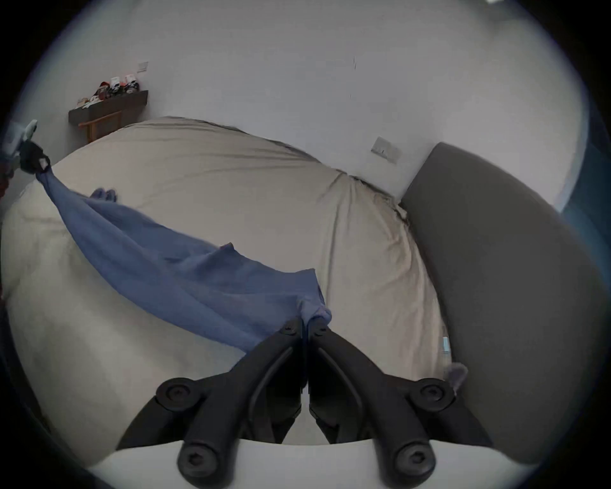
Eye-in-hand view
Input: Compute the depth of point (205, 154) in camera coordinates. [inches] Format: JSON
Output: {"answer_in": 25}
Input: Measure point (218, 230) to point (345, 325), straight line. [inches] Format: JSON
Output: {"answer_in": 14}
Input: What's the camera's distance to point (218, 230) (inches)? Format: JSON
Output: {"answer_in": 15}
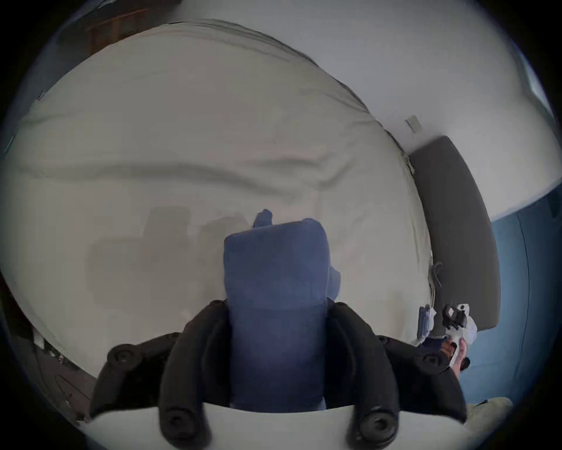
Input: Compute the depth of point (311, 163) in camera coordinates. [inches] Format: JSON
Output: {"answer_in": 13}
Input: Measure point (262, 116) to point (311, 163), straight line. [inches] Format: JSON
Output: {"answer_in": 6}
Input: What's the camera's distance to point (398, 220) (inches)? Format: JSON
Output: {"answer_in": 19}
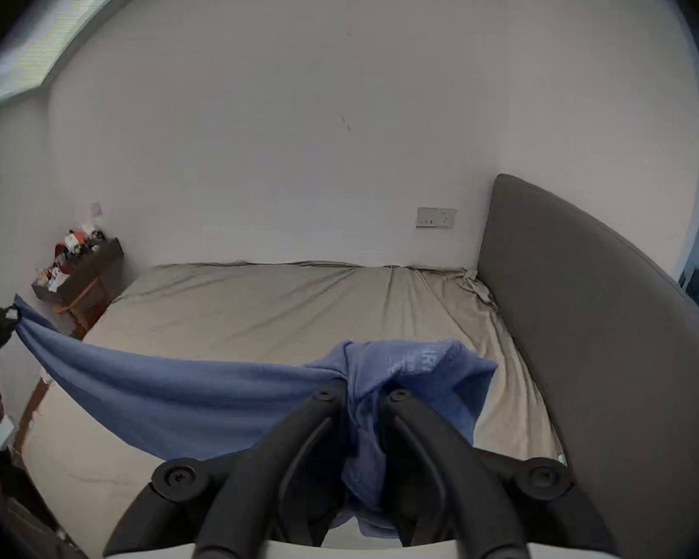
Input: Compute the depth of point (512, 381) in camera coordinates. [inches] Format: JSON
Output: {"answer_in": 23}
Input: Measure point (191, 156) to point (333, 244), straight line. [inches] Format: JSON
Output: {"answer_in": 33}
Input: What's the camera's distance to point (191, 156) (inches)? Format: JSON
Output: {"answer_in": 36}
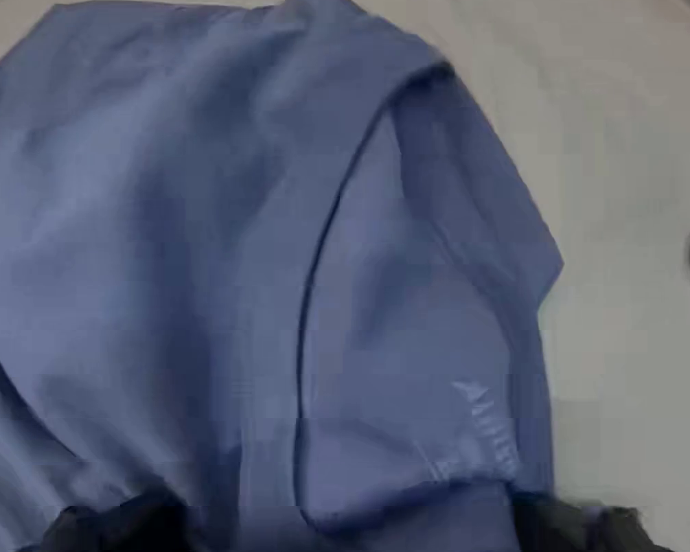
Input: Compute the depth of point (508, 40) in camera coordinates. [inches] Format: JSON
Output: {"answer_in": 5}
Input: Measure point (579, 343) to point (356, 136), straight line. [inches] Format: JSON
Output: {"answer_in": 3}
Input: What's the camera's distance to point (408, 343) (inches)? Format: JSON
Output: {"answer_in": 3}
